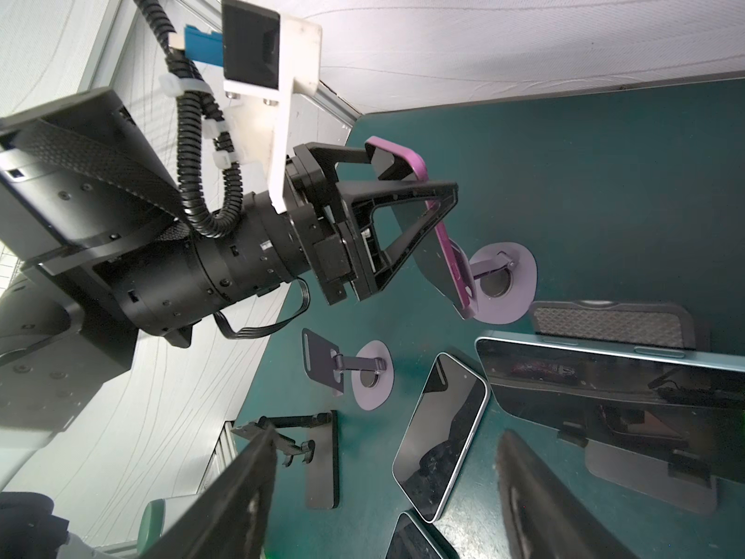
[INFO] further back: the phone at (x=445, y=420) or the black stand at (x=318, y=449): black stand
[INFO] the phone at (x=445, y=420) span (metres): 0.149
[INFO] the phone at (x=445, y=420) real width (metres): 0.073
